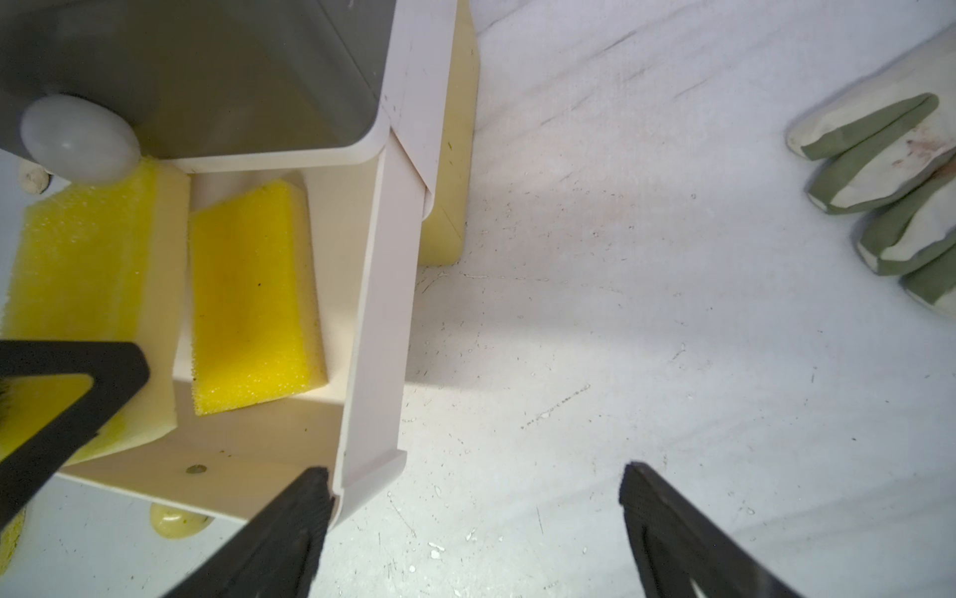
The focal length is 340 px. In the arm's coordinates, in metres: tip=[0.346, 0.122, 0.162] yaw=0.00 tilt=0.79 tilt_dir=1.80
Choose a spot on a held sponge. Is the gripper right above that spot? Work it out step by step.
Held sponge: pixel (78, 274)
Spot straight below the gripper: (520, 435)
Gap right in the picture ≈ -0.152 m
Gap up in the picture ≈ 0.062 m
Picture right, in the arm's axes = (cos(yaw), sin(yaw)) = (cos(0.00), sin(0.00)) = (1.000, 0.000)
Picture up, in the arm's axes = (-sin(yaw), cos(yaw)) = (0.000, 1.000)
Move = gap right * picture right + gap up * picture up = -0.152 * (1.000, 0.000) + 0.062 * (0.000, 1.000) = (-0.152, 0.062) m
Goal = tip + move = (0.346, 0.122) + (-0.152, 0.062) = (0.194, 0.184) m
Distance to move = sqrt((-0.152)^2 + 0.062^2) = 0.164 m
Lined up (within 0.02 m)? 0.164 >= 0.02, so no
